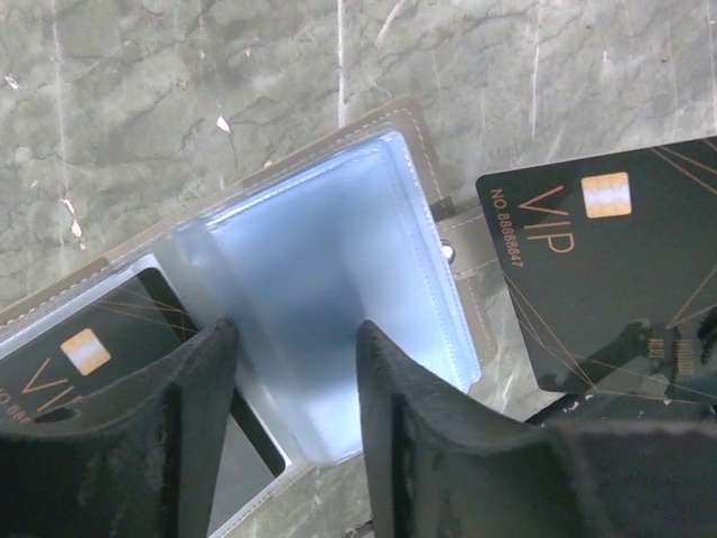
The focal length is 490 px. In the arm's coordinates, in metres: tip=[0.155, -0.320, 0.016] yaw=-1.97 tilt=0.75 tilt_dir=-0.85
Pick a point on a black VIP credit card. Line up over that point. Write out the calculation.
Black VIP credit card: at (633, 232)
Going straight down, the gripper lands at: (293, 328)
Error right in the image ≈ 0.057 m
Error up in the image ≈ 0.036 m
Image right, in the arm's axes = (cos(yaw), sin(yaw)) = (cos(-1.97), sin(-1.97)) = (-0.389, -0.921)
Image up, in the arm's axes = (-sin(yaw), cos(yaw)) = (0.921, -0.389)
Move = error right · image right + error up · image up = 0.057 · (-0.389, -0.921) + 0.036 · (0.921, -0.389) = (0.011, -0.067) m
New position = tip + move = (0.155, -0.320) + (0.011, -0.067) = (0.166, -0.387) m
Length of the move = √(0.011² + (-0.067)²) = 0.068 m
Lined up before the move (within 0.02 m)? 0.068 ≥ 0.02, so no
